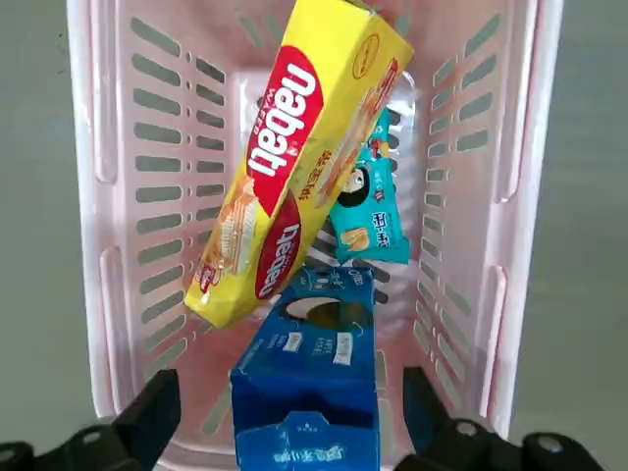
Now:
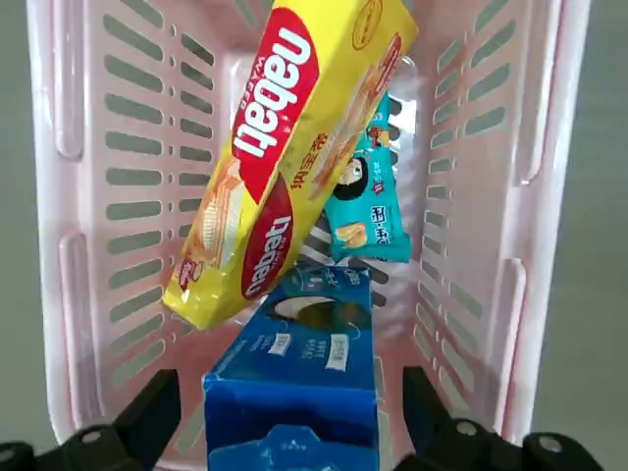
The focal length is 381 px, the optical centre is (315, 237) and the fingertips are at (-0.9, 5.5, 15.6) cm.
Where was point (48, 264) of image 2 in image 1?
[91, 273]
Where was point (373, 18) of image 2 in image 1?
[371, 51]
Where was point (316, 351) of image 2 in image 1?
[324, 348]
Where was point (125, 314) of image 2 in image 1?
[153, 316]
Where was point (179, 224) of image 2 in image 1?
[196, 232]
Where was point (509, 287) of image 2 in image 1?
[492, 291]
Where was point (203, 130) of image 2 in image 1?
[216, 144]
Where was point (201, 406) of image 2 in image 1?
[226, 396]
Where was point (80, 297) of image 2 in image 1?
[117, 302]
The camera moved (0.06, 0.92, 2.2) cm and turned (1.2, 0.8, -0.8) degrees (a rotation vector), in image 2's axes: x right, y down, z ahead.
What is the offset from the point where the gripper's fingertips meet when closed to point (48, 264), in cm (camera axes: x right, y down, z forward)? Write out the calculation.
Match in image 1: (91, 273)
Lens distortion: small
Corrected for the turn = (91, 273) rotated by (-1.2, -0.8, 0.8) degrees = (83, 278)
Disparity in x = 83 - 48 = 35 px
Pixels from centre = 83 - 315 = -232 px
Depth = (focal length × move right - pixels from centre × move ahead) / disparity = (381 × 0.06 - (-232) × 2.2) / 35 = (22.86 - (-510.4)) / 35 = 533.26 / 35 = 15.2 cm
Right of the camera = (x - centre x) × depth / focal length = (48 - 315) × 15.2 / 381 = -10.7 cm
Down from the camera = (y - centre y) × depth / focal length = (264 - 237) × 15.2 / 381 = 1.1 cm
From the fingertips = (right, down, depth) - fingertips = (-10.7, 1.1, 15.2) - (-0.9, 5.5, 15.6) = (-9.8, -4.4, -0.4) cm
Between the fingers? no
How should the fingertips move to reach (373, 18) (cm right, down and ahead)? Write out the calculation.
Match in image 1: (371, 51)
Lens distortion: small
Corrected for the turn = (371, 51) rotated by (-1.2, -0.8, 0.8) degrees = (368, 62)
Disparity in y = 62 - 18 = 44 px
Pixels from centre = 62 - 237 = -175 px
Depth = (focal length × move down - pixels from centre × move ahead) / disparity = (381 × 0.92 - (-175) × 2.2) / 44 = (350.52 - (-385)) / 44 = 735.52 / 44 = 16.7 cm
Right of the camera = (x - centre x) × depth / focal length = (373 - 315) × 16.7 / 381 = 2.5 cm
Down from the camera = (y - centre y) × depth / focal length = (18 - 237) × 16.7 / 381 = -9.6 cm
From the fingertips = (right, down, depth) - fingertips = (2.5, -9.6, 16.7) - (-0.9, 5.5, 15.6) = (3.4, -15.1, 1.1) cm
Between the fingers? no
